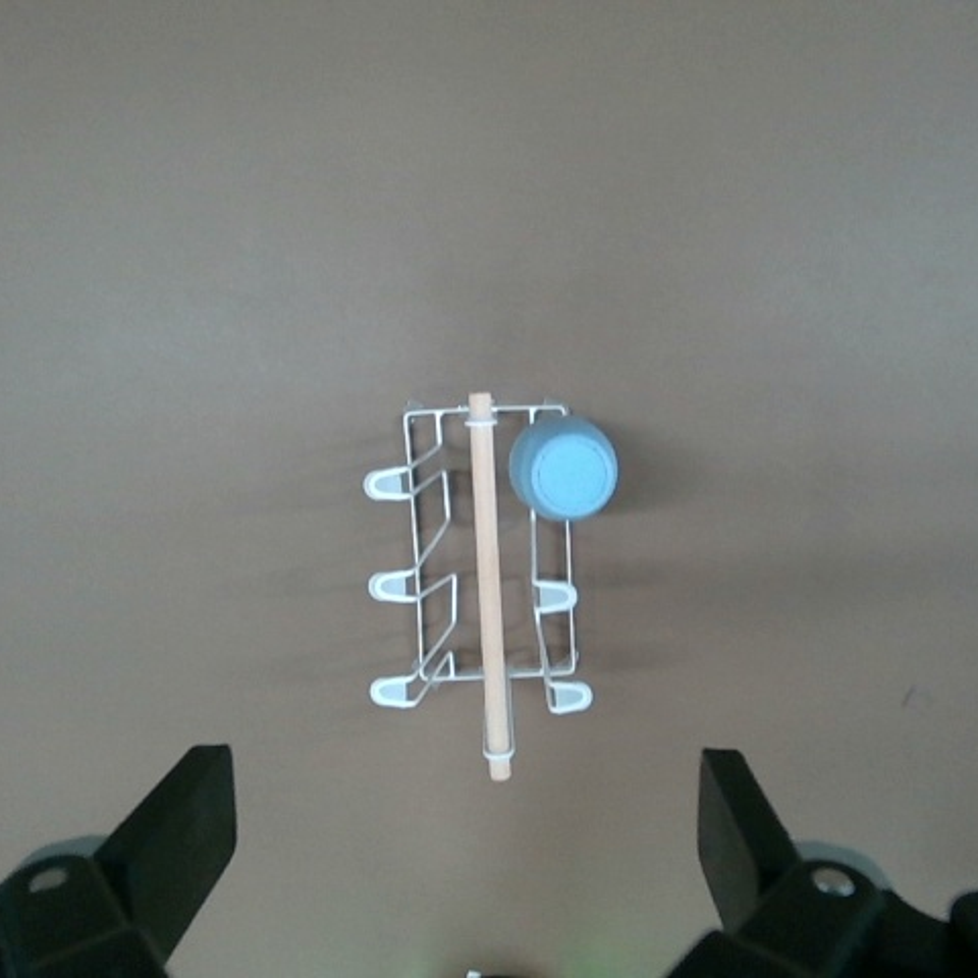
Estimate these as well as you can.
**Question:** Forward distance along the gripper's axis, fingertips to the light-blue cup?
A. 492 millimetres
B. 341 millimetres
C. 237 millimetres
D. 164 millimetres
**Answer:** B

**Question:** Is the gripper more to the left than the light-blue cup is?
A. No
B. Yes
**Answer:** B

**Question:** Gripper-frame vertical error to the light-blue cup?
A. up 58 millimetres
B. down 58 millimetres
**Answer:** A

